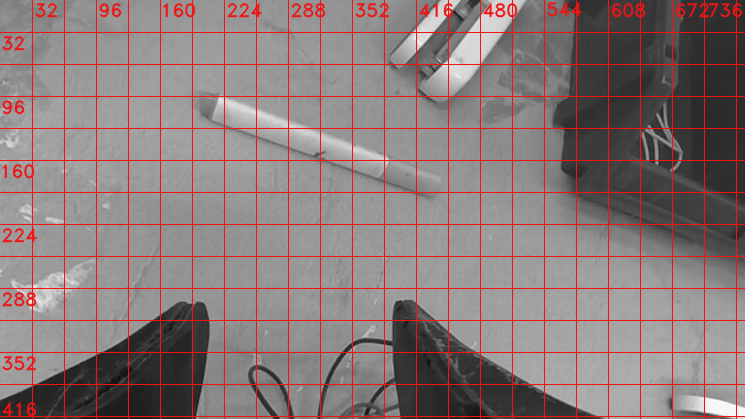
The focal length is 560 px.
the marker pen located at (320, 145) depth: 10 inches
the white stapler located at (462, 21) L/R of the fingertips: right
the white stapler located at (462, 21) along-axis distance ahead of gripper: 8 inches
